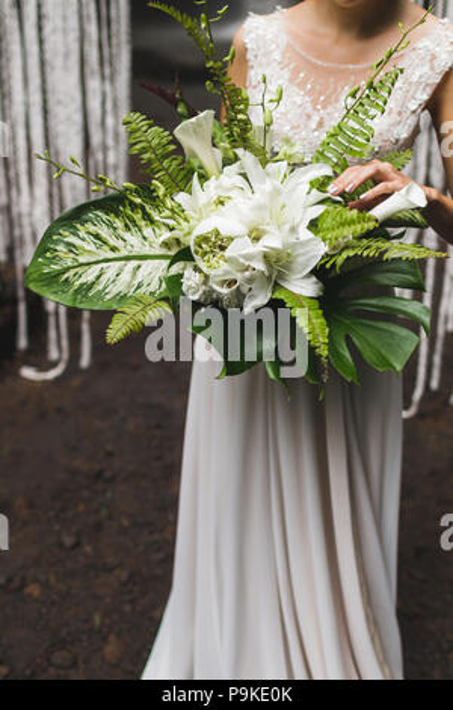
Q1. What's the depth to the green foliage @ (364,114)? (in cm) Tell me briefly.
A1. The estimated depth of the green foliage @ (364,114) from the camera is 121.8 centimeters.

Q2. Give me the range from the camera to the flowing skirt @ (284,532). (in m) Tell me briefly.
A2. In camera coordinates, the flowing skirt @ (284,532) has a depth of 1.671 meters.

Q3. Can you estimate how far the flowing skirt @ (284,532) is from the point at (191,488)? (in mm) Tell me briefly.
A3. The straight-line distance between the point at (191,488) and the flowing skirt @ (284,532) is 219 millimeters.

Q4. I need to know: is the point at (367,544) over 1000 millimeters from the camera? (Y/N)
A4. Y

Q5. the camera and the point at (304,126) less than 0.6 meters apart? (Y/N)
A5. N

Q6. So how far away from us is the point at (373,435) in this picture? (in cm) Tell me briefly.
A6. From the lens, the point at (373,435) is about 167.6 centimeters away.

